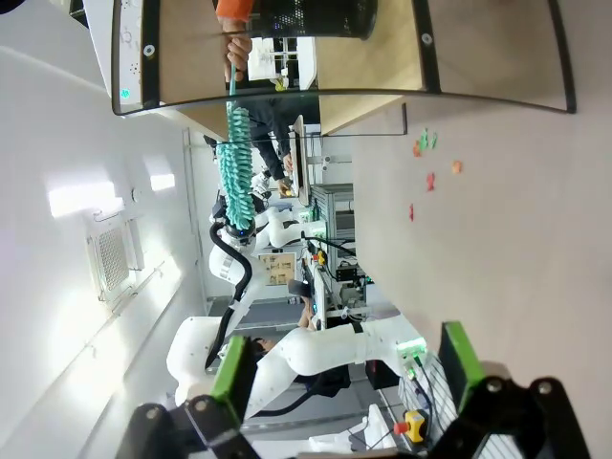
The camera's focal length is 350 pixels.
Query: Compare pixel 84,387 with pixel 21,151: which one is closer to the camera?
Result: pixel 21,151
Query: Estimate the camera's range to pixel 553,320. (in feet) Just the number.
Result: 0.9
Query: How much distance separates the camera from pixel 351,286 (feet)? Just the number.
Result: 8.4
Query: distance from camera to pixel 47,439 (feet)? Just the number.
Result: 4.9
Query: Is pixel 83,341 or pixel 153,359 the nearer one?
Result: pixel 83,341
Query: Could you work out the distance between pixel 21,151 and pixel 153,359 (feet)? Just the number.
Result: 8.8
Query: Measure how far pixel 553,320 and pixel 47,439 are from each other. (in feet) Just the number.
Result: 8.1
